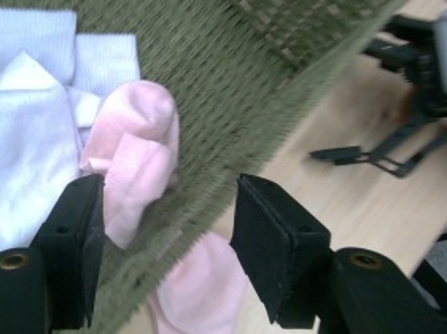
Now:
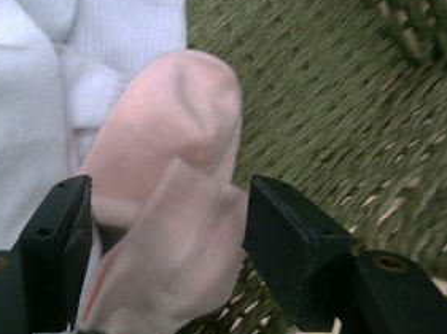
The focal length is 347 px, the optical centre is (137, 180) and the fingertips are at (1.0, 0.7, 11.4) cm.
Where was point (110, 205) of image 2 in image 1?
[100, 164]
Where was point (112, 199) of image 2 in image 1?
[99, 159]
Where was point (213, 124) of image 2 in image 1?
[154, 117]
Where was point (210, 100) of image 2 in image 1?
[152, 105]
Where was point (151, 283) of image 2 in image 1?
[120, 193]
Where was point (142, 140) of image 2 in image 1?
[115, 130]
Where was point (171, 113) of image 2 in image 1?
[128, 114]
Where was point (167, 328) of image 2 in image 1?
[133, 217]
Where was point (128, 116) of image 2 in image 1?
[106, 118]
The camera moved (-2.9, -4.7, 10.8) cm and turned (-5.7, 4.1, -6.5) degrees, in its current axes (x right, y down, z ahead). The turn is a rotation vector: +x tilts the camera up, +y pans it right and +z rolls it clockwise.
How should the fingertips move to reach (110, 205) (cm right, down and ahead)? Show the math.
Same point in image 1: (100, 164)
Lens distortion: small
Corrected for the turn = (100, 164) rotated by (5.7, -4.1, 6.5) degrees = (78, 123)
Parallax in y = 123 - 205 = -82 px
Pixels from centre = 123 - 180 = -57 px
Depth = (focal length × move down - pixels from centre × move ahead) / parallax = (347 × (-4.7) - (-57) × 10.8) / (-82) = (-1630.9 - (-615.6)) / (-82) = -1015.3 / (-82) = 12.4 cm
Right of the camera = (x - centre x) × depth / focal length = (110 - 137) × 12.4 / 347 = -1.0 cm
Down from the camera = (y - centre y) × depth / focal length = (205 - 180) × 12.4 / 347 = 0.9 cm
From the fingertips = (right, down, depth) - fingertips = (-1.0, 0.9, 12.4) - (1.0, 0.7, 11.4) = (-2.0, 0.2, 1.0) cm
Would closing now pinch that exact spot? maybe
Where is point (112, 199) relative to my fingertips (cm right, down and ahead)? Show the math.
Same point in image 1: (99, 159)
Lens distortion: small
Corrected for the turn = (99, 159) rotated by (5.7, -4.1, 6.5) degrees = (78, 118)
Parallax in y = 118 - 199 = -81 px
Pixels from centre = 118 - 180 = -62 px
Depth = (focal length × move down - pixels from centre × move ahead) / parallax = (347 × (-4.7) - (-62) × 10.8) / (-81) = (-1630.9 - (-669.6)) / (-81) = -961.3 / (-81) = 11.9 cm
Right of the camera = (x - centre x) × depth / focal length = (112 - 137) × 11.9 / 347 = -0.9 cm
Down from the camera = (y - centre y) × depth / focal length = (199 - 180) × 11.9 / 347 = 0.7 cm
From the fingertips = (right, down, depth) - fingertips = (-0.9, 0.7, 11.9) - (1.0, 0.7, 11.4) = (-1.9, 0.0, 0.5) cm
Would closing now pinch that exact spot? maybe
